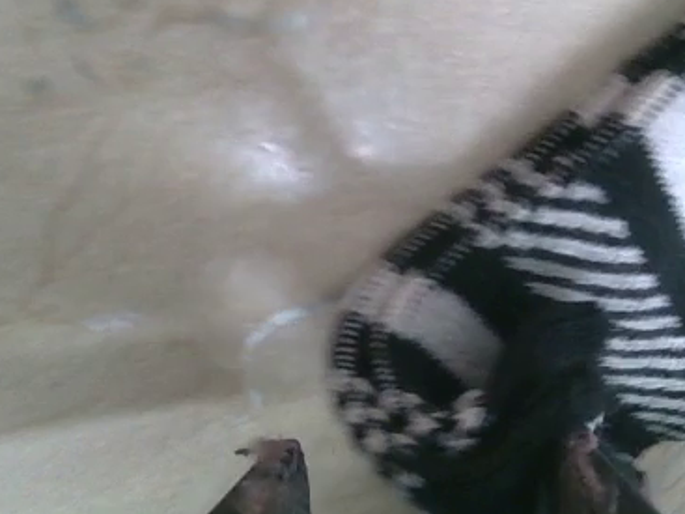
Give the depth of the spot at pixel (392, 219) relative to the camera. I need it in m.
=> 0.100 m
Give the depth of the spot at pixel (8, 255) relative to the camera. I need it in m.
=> 0.084 m
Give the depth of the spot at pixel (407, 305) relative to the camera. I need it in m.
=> 0.092 m
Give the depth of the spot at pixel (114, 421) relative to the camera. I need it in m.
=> 0.102 m
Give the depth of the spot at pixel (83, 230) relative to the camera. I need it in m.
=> 0.085 m
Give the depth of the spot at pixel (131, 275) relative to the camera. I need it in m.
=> 0.091 m
